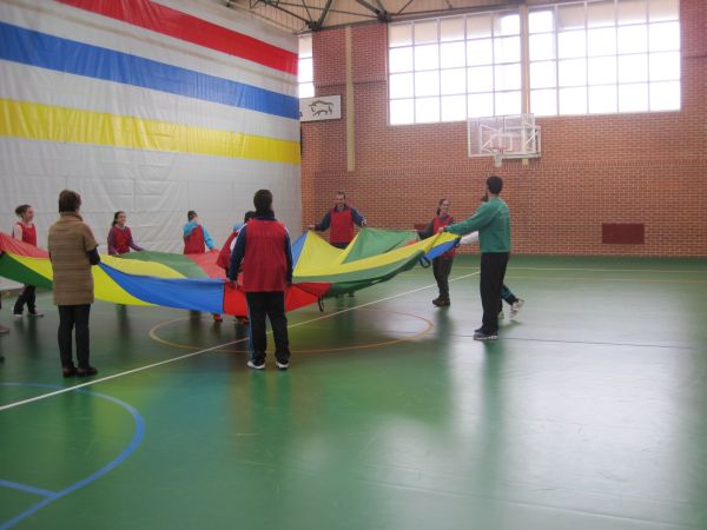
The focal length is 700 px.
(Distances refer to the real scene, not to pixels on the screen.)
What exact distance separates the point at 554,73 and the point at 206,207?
8765 mm

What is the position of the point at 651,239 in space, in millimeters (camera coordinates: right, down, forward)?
(6835, -582, 16047)

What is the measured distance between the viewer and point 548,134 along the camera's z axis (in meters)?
16.8

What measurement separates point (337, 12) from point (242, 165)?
5361 millimetres

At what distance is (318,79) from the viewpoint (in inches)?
754

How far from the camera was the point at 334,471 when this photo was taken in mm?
3582

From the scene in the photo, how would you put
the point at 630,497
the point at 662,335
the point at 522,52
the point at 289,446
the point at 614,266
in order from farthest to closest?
the point at 522,52 → the point at 614,266 → the point at 662,335 → the point at 289,446 → the point at 630,497

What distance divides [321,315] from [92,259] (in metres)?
3.62

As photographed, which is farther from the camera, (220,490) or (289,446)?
(289,446)

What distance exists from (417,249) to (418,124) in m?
11.2

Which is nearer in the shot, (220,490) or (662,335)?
(220,490)

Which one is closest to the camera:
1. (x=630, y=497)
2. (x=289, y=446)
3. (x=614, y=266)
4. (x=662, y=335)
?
(x=630, y=497)

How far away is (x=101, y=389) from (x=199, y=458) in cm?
188

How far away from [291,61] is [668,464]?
15.8 meters

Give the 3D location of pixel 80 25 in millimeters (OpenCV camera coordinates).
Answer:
(-4698, -4130, 12031)

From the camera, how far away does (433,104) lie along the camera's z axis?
17984mm

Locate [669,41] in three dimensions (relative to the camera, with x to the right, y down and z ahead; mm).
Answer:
(7098, -5009, 15672)

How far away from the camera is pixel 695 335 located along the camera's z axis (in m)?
6.98

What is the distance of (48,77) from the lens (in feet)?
37.8

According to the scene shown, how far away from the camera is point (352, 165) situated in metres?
18.9

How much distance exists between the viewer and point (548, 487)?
131 inches

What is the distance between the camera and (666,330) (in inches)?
286

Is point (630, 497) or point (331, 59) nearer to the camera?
point (630, 497)
